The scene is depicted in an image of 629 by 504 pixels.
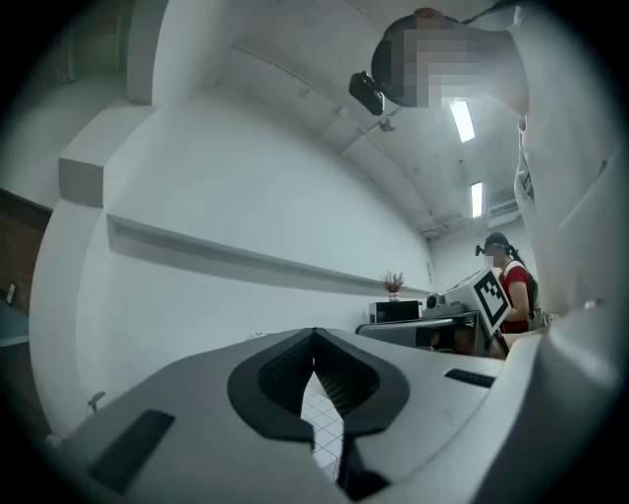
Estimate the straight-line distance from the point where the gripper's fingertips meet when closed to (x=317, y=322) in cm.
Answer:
114.1

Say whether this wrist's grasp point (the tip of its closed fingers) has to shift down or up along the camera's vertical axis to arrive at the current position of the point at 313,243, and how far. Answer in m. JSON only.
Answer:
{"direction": "up", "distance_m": 0.117}

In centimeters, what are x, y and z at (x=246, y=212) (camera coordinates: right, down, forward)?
(-42.3, -24.7, 85.5)

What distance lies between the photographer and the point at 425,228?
3364 millimetres

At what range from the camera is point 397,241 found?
2.165m

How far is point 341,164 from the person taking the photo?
5.864 feet

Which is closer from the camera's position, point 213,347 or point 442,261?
point 213,347

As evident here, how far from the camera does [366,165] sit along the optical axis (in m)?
2.043

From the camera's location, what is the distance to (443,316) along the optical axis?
0.461ft

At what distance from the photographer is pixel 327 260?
1.149 m

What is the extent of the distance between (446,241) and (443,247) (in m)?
0.188

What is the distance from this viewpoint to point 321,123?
153.6cm

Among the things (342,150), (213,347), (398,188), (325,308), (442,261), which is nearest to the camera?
(213,347)

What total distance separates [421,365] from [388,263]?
194.7 centimetres

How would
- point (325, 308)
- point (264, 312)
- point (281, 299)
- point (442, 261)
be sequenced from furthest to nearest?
1. point (442, 261)
2. point (325, 308)
3. point (281, 299)
4. point (264, 312)

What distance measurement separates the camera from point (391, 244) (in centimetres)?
198.2

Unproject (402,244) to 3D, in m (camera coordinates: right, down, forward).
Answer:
(1.466, -0.126, 2.277)

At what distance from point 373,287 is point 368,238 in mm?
603

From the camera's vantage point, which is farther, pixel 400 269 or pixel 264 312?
pixel 400 269

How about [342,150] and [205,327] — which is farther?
[342,150]

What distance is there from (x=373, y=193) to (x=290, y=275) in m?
1.869

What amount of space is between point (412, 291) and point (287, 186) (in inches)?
100.79

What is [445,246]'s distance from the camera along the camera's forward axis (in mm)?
3322

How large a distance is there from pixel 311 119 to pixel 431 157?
6.383 ft

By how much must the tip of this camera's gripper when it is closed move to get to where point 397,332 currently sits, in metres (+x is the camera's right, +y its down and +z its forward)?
(0.071, 0.023, 0.012)

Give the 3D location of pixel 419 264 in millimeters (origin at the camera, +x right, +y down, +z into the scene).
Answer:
(2102, 245, 2635)

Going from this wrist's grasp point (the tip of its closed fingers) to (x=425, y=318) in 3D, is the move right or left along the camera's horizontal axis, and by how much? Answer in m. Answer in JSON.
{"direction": "right", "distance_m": 0.145}
